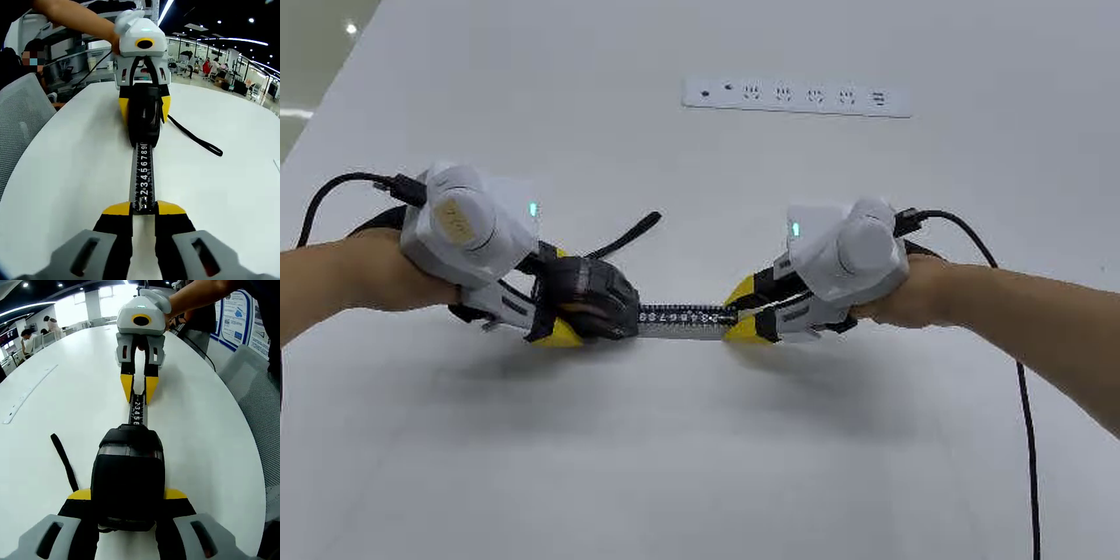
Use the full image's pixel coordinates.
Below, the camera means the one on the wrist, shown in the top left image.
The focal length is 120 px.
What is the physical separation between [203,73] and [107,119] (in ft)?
17.597

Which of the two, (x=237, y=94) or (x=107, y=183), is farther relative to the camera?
(x=237, y=94)

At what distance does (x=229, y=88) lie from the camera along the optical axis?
318.4 centimetres

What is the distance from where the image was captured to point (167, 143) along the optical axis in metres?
0.201

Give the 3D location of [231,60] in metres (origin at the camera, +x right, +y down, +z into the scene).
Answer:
(4.005, -3.618, 3.510)

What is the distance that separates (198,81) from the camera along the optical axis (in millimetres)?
3475

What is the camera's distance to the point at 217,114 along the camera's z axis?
0.965 ft

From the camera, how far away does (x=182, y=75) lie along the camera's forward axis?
3.884m

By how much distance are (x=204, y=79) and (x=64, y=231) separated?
17.517ft

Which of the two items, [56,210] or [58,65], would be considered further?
[58,65]

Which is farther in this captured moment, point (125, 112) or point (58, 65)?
point (58, 65)

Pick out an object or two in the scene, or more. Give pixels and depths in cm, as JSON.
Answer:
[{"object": "short numbered blade", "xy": [143, 171], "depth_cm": 14.5}]

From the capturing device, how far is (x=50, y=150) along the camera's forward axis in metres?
0.184

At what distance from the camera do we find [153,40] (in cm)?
13.8

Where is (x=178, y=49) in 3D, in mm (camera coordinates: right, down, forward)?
(1720, -4284, 4436)

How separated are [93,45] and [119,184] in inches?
155.57

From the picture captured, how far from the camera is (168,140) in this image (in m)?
0.206

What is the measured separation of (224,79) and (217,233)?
4.825 m
